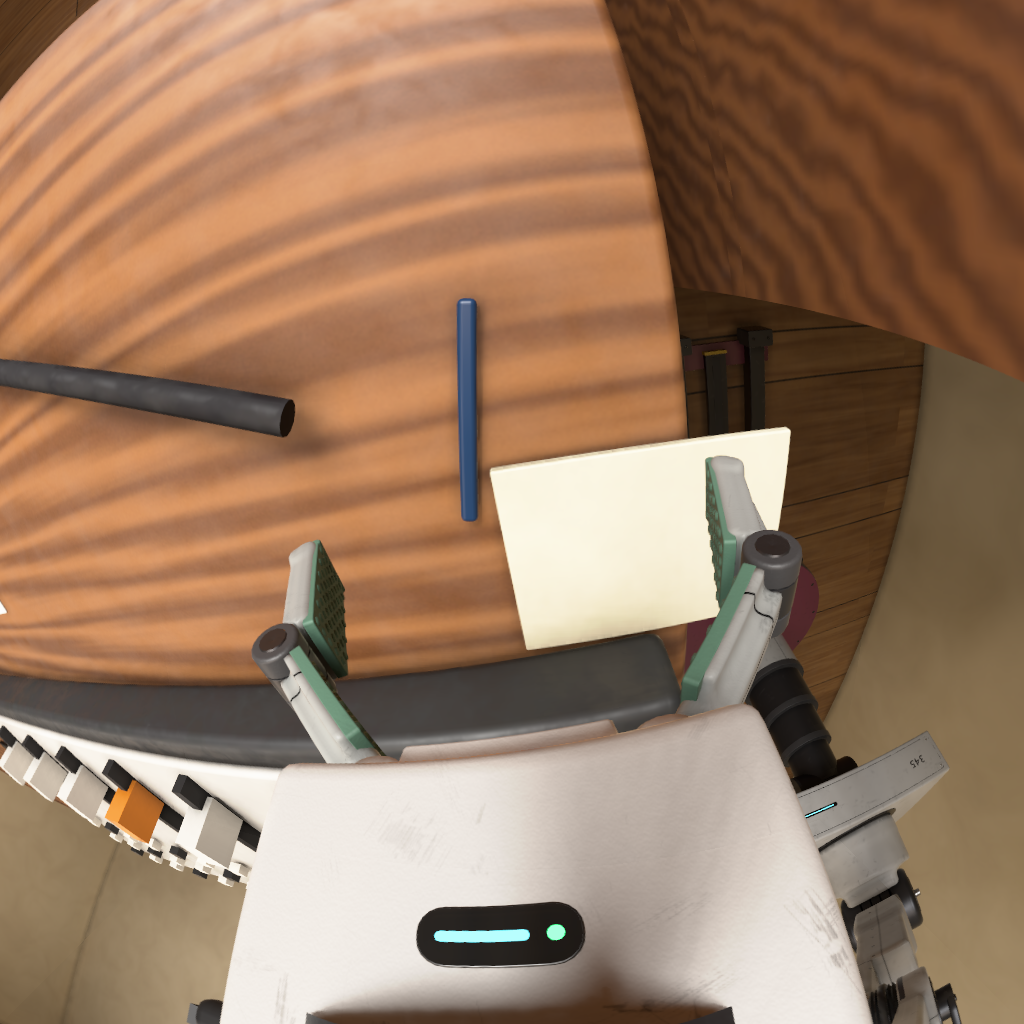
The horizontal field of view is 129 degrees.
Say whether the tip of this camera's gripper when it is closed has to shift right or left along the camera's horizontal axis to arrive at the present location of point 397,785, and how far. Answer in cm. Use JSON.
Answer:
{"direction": "left", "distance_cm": 1.6}

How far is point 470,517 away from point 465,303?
14.2cm

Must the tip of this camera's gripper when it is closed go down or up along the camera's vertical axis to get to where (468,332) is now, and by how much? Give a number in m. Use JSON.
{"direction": "up", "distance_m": 0.110}

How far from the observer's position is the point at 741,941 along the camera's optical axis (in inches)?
1.09

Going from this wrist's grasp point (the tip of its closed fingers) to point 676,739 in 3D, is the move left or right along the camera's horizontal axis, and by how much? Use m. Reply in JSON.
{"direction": "right", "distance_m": 0.022}

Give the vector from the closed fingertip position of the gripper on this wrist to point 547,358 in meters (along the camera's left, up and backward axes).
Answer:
(-0.021, 0.099, -0.109)

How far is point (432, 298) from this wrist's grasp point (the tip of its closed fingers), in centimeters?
16.6

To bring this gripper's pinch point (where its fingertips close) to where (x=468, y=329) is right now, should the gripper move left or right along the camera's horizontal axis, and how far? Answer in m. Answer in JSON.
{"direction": "left", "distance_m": 0.026}

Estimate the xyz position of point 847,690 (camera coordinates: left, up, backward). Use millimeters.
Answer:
(-1592, -847, -1636)

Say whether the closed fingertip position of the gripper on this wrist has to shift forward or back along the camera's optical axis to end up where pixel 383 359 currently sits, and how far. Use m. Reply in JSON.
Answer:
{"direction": "forward", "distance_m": 0.106}

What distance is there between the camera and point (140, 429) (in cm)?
27.4

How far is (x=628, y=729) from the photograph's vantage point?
12.34 inches

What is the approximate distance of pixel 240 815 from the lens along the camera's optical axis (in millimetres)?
401

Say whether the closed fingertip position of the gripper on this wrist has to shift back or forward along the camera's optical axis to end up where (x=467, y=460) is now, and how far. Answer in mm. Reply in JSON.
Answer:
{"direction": "forward", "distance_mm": 133}

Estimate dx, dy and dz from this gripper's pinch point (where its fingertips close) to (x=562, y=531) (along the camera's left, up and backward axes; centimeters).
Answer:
(-3.5, -0.8, -16.1)

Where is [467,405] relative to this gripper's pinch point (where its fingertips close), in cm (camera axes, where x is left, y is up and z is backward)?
(2.8, 7.1, -11.5)

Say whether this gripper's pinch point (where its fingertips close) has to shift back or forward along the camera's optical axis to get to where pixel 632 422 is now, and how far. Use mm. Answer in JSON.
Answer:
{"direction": "forward", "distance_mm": 131}

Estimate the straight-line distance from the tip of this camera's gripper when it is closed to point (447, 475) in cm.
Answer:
15.6
